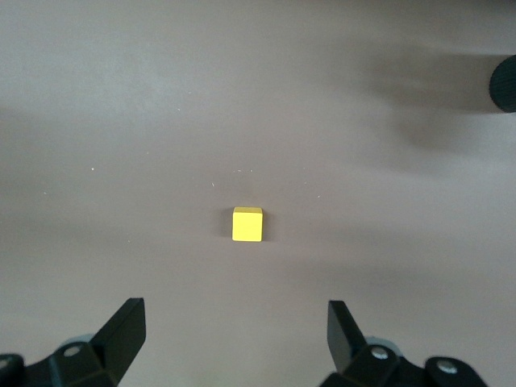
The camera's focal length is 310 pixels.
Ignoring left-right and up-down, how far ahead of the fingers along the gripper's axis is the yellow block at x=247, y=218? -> 0.36 metres.
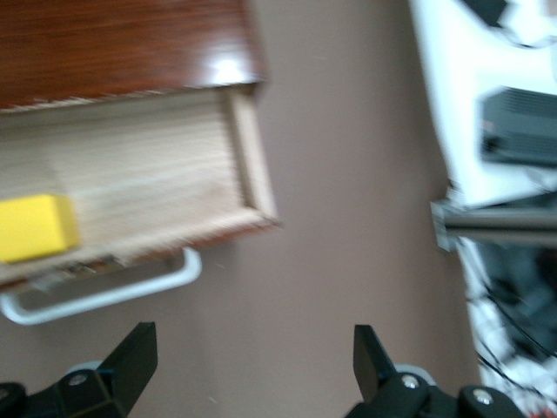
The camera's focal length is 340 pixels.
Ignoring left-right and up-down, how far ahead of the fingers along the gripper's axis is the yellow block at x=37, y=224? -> 0.11 metres.
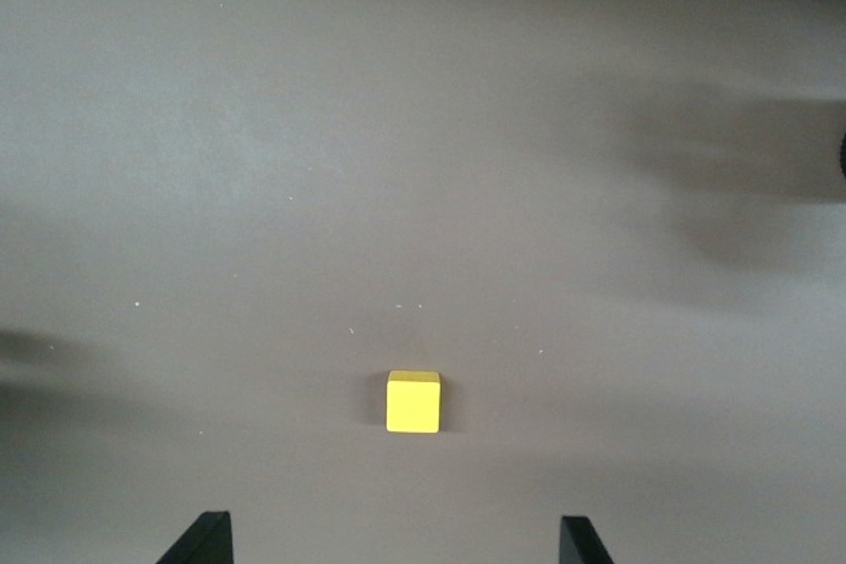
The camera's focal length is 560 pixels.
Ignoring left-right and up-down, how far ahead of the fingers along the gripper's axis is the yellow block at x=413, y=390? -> 0.36 metres.
